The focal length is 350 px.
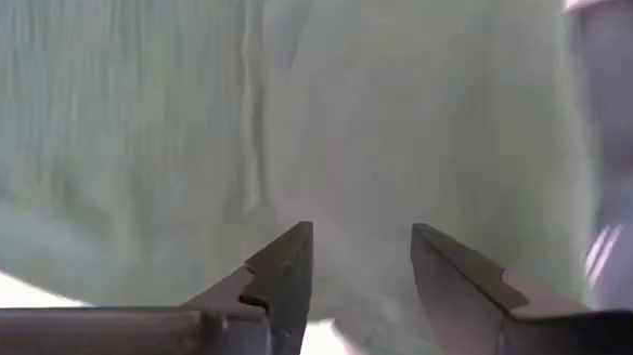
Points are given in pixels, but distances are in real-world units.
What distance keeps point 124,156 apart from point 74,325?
18.4 centimetres

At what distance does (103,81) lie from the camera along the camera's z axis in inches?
7.73

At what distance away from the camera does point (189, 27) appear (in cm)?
19.7

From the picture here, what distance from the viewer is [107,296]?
19.7 centimetres

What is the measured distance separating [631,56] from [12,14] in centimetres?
36.0

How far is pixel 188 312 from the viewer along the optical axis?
35 millimetres

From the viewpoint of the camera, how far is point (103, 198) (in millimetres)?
196

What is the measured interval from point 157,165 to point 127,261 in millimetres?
56

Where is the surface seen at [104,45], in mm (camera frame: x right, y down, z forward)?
(-117, -73, 196)

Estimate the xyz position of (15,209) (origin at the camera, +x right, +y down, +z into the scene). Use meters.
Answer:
(-0.164, 0.017, 0.195)

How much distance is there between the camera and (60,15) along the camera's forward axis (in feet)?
0.64

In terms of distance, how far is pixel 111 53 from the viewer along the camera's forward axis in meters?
0.20

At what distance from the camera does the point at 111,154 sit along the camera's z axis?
19.6cm

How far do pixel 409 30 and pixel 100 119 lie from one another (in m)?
0.18

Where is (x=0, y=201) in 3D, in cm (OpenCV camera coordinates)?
(-17.1, 1.3, 19.4)

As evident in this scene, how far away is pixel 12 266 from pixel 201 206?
107mm

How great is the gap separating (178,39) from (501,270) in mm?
196

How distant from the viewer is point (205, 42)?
19.7 cm
